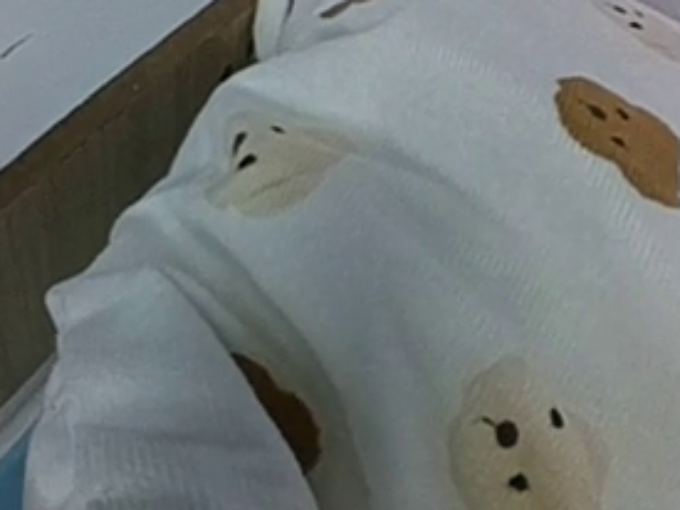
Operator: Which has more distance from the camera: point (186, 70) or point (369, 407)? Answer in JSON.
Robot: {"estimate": "point (186, 70)"}
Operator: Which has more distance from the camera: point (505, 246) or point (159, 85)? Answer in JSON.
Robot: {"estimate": "point (159, 85)"}
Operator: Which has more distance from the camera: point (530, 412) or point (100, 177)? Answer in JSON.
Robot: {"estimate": "point (100, 177)"}
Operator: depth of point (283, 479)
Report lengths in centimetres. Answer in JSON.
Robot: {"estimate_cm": 11}
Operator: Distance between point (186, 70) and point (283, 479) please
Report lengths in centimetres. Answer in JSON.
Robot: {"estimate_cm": 20}
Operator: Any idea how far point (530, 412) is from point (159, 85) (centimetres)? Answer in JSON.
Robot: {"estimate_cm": 18}
